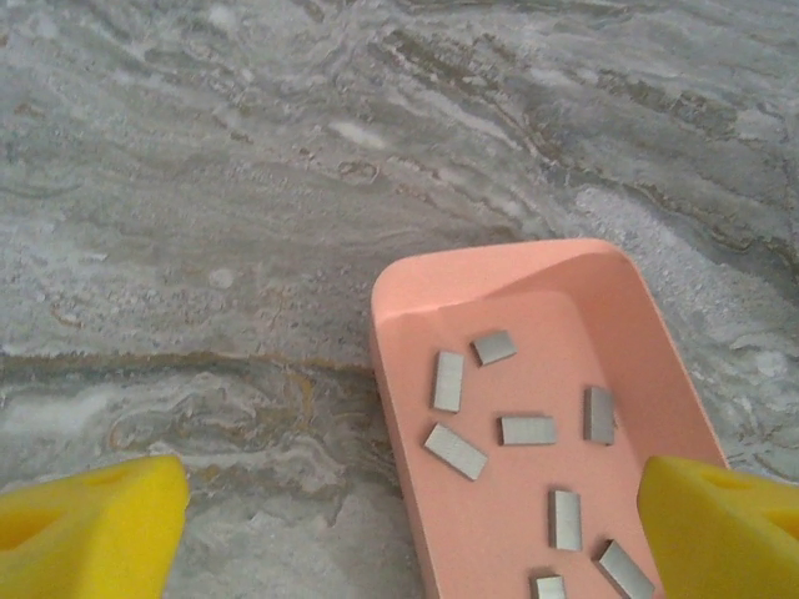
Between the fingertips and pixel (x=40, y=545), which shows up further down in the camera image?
pixel (x=40, y=545)
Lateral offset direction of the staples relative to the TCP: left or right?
right
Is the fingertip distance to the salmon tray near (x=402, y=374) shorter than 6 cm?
no
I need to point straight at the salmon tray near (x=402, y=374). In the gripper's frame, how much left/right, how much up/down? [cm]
0.4 cm to the left and 5.5 cm down
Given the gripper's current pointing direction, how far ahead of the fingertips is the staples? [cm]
10.6 cm
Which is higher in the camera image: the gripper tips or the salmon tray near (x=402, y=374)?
the salmon tray near (x=402, y=374)
